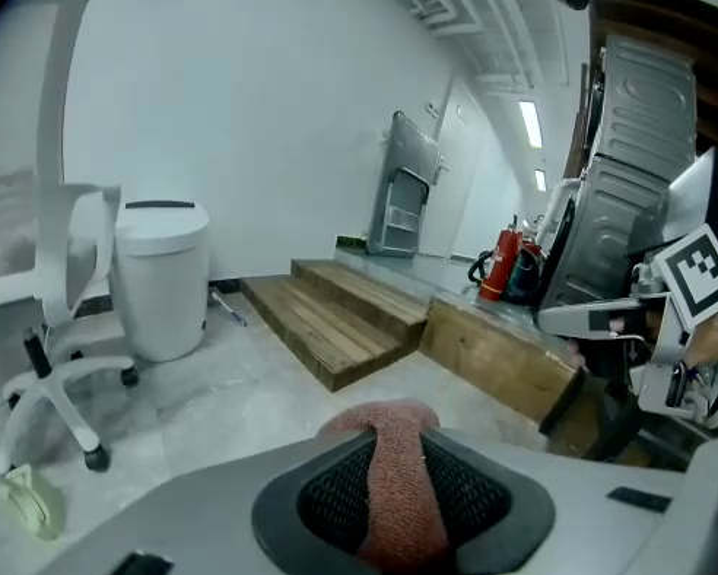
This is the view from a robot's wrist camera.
In this picture, how far from the camera is point (367, 180)?
Answer: 170 centimetres
In this picture, how far from the camera is point (315, 229)?
Answer: 158 centimetres
In this picture, how far from the camera is point (569, 445)?
Answer: 47 centimetres
In this picture, how far from the camera is point (441, 326)?
Answer: 92 centimetres
In this picture, how far from the camera is point (340, 120)?
Answer: 137 centimetres
In this picture, how far from the camera is point (377, 289)?
Answer: 120 centimetres
How far away does point (492, 358) sit from the point where this was shot?
Answer: 75 centimetres
What is the distance between point (340, 120) and point (377, 289), measured point to point?
Answer: 120 centimetres
